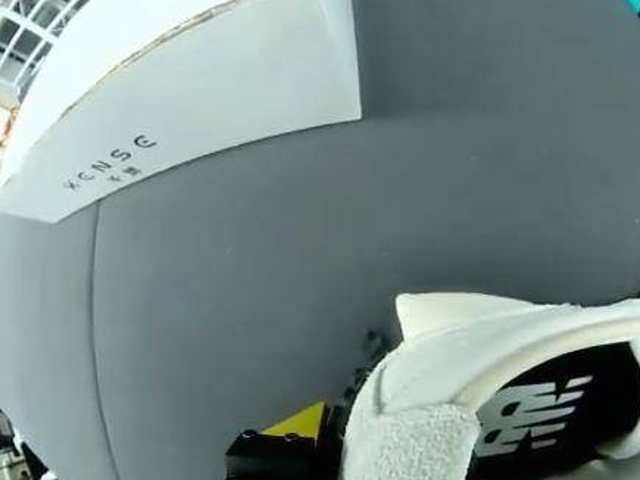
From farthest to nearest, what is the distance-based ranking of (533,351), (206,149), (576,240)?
(206,149), (576,240), (533,351)

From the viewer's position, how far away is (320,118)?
17.5 cm

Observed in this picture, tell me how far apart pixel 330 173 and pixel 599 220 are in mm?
160

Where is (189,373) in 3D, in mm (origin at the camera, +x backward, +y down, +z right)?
(-180, 85, -90)

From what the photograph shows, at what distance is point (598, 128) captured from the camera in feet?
0.428

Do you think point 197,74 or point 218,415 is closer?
point 197,74

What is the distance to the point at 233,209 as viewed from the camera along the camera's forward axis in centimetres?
19.0

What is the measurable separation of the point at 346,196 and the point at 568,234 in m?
0.126

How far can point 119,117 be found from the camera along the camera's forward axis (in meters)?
0.145

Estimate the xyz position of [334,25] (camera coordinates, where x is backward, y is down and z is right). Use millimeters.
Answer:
(-117, -98, 4)

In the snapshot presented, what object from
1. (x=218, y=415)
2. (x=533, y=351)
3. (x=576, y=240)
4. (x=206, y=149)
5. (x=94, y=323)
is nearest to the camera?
(x=533, y=351)

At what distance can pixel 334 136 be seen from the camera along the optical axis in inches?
7.04

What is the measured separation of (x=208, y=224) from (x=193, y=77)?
9.6 centimetres

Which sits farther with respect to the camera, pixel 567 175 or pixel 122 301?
pixel 122 301

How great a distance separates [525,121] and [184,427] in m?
0.300

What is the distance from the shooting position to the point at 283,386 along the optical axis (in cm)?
16.0

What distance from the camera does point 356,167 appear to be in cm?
17.1

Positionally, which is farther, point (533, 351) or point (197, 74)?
point (197, 74)

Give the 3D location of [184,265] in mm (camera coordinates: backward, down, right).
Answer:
(-195, 15, -91)

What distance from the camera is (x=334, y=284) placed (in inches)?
6.36

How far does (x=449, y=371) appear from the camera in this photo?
0.062 m

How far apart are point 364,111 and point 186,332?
178 millimetres

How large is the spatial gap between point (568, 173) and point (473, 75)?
3.31 inches
